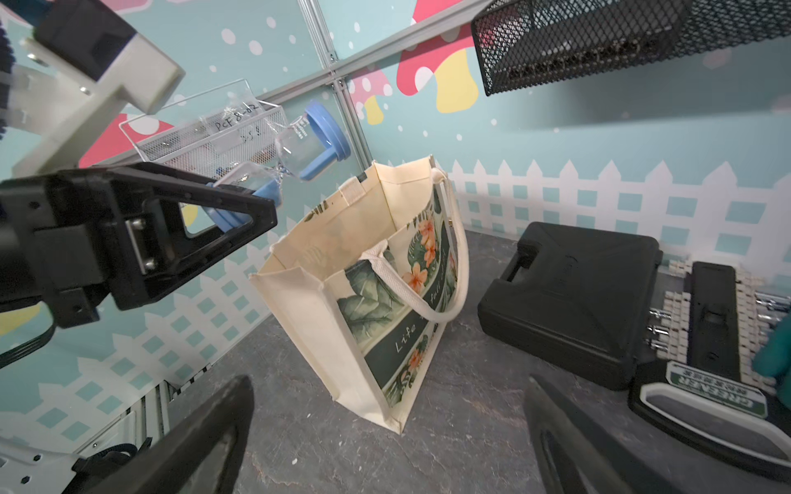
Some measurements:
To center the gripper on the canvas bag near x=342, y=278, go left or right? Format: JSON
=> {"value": "left"}
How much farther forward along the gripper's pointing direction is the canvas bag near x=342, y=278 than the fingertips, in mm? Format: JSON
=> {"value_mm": 170}
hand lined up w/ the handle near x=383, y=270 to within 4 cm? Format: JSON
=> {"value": false}
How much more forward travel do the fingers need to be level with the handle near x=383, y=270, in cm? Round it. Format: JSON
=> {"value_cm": 18}
